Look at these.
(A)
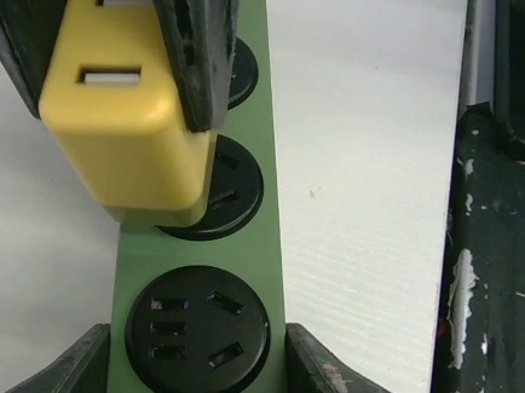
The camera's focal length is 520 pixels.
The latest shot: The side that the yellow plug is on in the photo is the left.
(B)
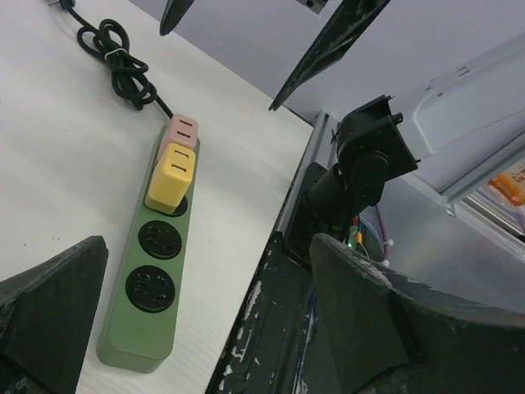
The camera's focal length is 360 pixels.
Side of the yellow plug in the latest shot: left.
